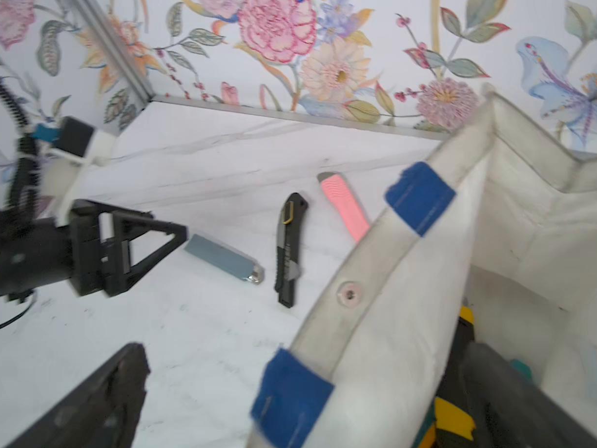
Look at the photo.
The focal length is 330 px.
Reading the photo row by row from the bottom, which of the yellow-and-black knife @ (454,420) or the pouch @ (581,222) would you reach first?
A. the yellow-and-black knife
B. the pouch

A

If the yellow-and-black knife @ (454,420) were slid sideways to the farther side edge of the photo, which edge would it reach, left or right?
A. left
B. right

A

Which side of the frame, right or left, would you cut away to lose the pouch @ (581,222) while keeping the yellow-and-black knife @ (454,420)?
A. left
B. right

B

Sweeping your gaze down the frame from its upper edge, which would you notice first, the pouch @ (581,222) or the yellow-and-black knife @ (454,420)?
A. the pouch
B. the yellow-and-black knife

A

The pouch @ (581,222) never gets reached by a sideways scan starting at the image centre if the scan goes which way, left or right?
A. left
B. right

A

